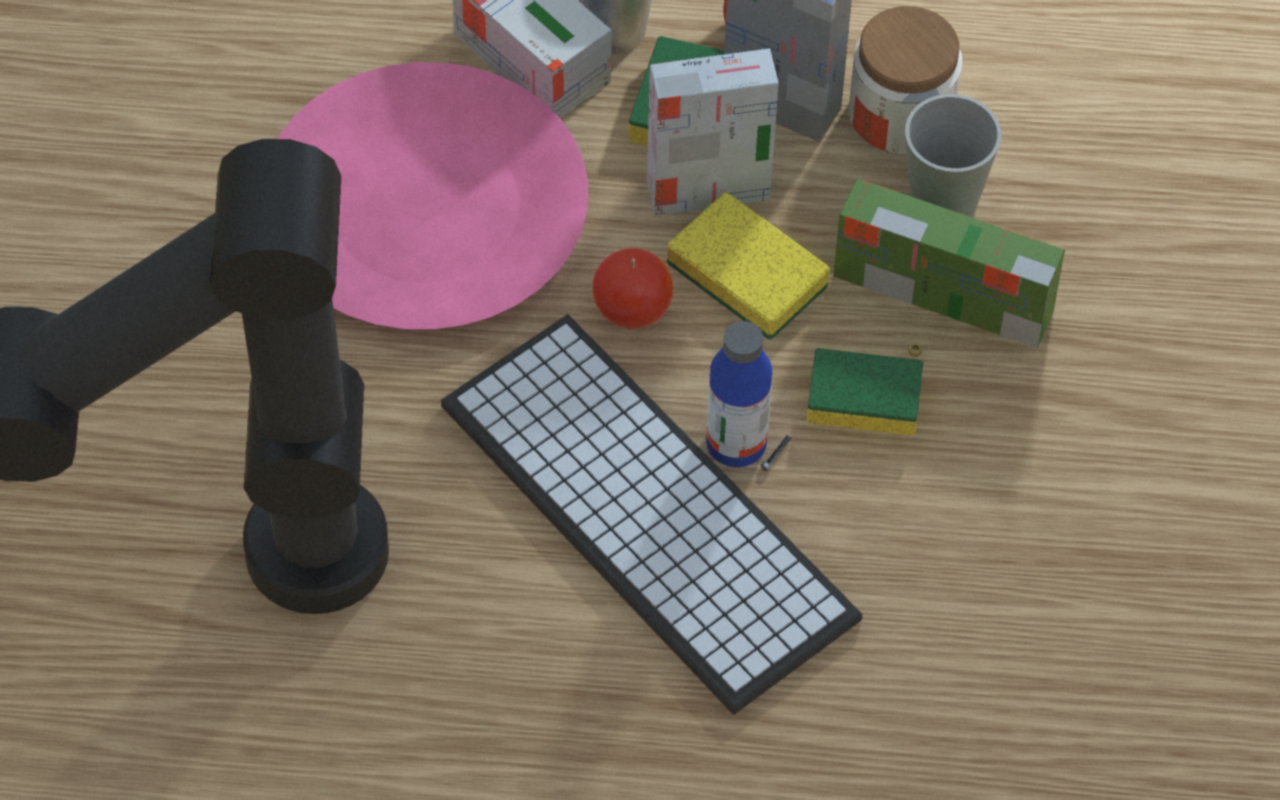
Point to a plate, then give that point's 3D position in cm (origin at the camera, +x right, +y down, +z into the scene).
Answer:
[444, 192], at (-16.1, -17.1, 322.6)

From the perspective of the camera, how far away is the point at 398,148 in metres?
3.250

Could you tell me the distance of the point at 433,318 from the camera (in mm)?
3143

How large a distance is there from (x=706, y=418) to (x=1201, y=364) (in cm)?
40.2

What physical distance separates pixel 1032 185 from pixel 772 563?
43.3cm

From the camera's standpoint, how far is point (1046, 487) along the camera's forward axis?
3.087 meters

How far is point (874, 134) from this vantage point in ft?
10.635

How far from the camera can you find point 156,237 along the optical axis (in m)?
3.203

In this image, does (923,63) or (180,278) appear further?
(923,63)

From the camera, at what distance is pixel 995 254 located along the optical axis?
3.098 metres

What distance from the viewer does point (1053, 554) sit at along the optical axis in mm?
3054

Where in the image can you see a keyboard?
(652, 513)

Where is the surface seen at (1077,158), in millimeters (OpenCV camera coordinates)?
(364, -201, 3259)

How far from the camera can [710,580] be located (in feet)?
9.900

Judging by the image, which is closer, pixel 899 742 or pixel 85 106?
pixel 899 742

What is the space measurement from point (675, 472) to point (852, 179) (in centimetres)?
33.1

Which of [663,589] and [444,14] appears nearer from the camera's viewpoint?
[663,589]

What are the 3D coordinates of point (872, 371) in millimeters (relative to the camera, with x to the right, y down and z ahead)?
(184, -23, 3111)

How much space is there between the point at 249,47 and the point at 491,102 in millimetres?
217
